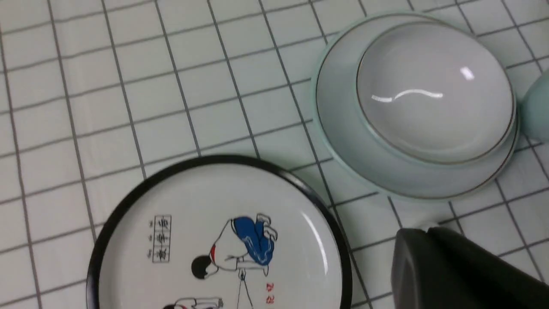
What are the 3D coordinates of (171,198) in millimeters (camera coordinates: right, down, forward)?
(-82, 31, 305)

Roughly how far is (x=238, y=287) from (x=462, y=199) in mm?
201

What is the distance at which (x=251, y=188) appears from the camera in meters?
0.31

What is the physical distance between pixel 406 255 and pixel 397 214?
229 millimetres

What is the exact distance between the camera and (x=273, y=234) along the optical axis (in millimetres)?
305

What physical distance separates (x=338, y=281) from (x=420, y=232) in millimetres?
192

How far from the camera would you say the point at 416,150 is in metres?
0.30

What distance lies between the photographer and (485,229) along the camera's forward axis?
324mm

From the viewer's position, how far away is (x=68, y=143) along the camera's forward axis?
0.32m

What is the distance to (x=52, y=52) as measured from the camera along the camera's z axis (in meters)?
0.34

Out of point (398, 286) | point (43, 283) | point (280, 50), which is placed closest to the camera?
point (398, 286)

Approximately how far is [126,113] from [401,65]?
0.24 meters

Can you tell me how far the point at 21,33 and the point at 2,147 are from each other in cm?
10.8

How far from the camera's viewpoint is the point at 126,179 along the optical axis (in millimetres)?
316

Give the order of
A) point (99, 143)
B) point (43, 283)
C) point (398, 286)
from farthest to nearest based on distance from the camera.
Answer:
1. point (99, 143)
2. point (43, 283)
3. point (398, 286)

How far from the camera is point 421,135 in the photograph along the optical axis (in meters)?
0.33

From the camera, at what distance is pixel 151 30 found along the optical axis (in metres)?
0.36

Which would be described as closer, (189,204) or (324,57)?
(189,204)

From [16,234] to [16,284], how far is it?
37 millimetres

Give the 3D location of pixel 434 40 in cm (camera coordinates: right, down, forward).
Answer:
(13.3, -10.0, 32.6)

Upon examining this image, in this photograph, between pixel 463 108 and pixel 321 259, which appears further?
pixel 463 108

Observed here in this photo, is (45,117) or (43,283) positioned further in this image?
(45,117)

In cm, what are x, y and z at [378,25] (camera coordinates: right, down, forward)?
(9.4, -12.2, 35.4)
